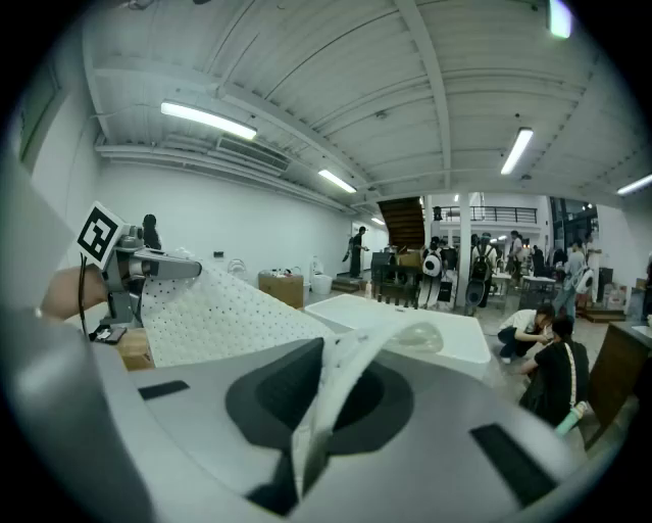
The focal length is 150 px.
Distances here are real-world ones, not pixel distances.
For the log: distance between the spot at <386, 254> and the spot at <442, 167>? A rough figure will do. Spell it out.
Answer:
two hundred seventy centimetres
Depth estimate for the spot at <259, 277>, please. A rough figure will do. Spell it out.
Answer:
three hundred twenty-one centimetres
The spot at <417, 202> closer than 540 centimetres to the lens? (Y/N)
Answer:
Y
